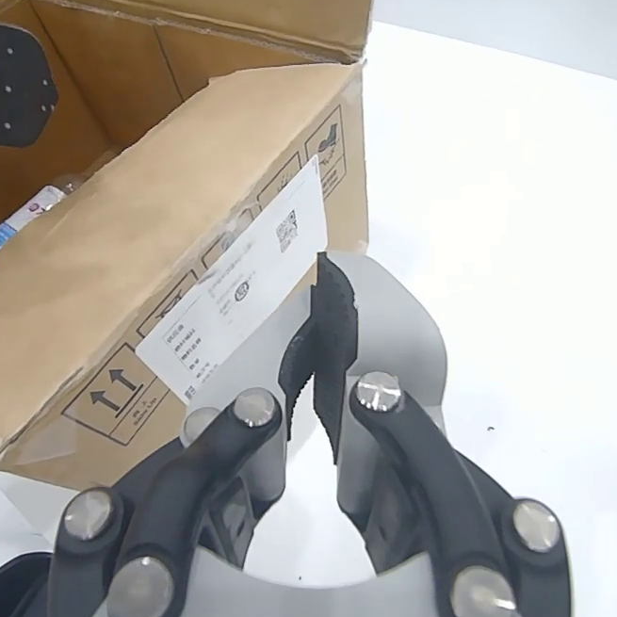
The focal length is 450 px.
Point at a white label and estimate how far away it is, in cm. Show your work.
Location: (249, 283)
Opposite edges: (159, 377), (322, 202)
Apparent span = √((322 − 159)² + (377 − 202)²) = 239 px
True span ≈ 12.3 cm
Distance = focal length × true span ÷ apparent span = 450 × 12.3 ÷ 239 = 23.2 cm
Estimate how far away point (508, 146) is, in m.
0.400
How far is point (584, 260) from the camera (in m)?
0.332
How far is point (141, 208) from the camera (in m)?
0.206
